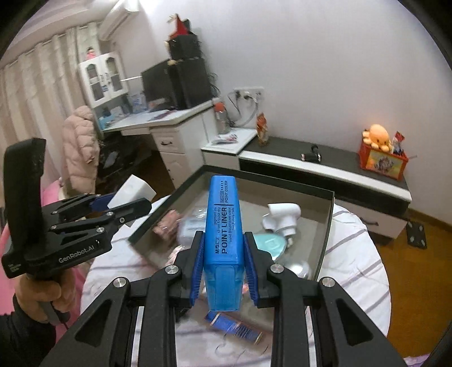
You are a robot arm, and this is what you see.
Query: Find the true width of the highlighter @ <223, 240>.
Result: 24 millimetres, roughly.
